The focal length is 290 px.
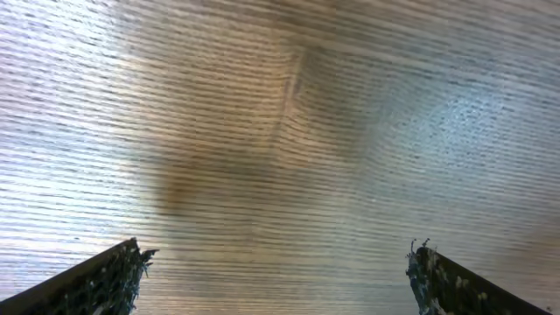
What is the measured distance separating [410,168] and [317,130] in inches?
1.79

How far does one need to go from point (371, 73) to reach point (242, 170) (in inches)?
2.25

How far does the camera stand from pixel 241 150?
103 mm

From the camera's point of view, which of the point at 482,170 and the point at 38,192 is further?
the point at 482,170

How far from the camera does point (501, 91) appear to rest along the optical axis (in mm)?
108

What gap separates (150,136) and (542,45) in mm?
143

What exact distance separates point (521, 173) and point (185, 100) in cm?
14.9

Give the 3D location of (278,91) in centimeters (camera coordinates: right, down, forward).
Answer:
(-0.1, -2.3, 9.5)

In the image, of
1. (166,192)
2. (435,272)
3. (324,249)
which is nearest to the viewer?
(435,272)

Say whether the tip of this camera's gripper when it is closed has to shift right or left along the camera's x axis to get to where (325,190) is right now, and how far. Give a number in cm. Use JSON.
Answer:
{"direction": "right", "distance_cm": 1.9}

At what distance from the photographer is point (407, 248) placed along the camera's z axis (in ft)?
0.458

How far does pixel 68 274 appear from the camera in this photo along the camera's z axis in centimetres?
6.8

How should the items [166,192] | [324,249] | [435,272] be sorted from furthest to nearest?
[324,249] → [166,192] → [435,272]

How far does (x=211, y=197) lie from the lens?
11.0cm

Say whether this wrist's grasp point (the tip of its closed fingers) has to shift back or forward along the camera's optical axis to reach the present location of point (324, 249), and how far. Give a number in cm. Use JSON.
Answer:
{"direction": "forward", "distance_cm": 3.6}

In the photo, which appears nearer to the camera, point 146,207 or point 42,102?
point 42,102

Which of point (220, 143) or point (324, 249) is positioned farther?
point (324, 249)

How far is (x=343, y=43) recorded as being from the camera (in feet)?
0.300

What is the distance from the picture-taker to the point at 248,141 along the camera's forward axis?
0.102 m

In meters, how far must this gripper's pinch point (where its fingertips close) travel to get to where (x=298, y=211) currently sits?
0.028

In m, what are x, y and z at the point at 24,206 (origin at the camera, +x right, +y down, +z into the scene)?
(-0.091, 0.017, 0.100)

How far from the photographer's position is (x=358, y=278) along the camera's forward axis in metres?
0.144

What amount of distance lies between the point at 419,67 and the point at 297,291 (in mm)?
115

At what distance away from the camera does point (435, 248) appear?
0.143 metres

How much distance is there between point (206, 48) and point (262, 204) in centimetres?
6.1

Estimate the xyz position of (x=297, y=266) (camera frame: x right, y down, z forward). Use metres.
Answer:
(0.008, 0.051, 0.133)

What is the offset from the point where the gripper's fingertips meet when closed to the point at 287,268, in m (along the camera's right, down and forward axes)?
(0.004, 0.018, 0.038)
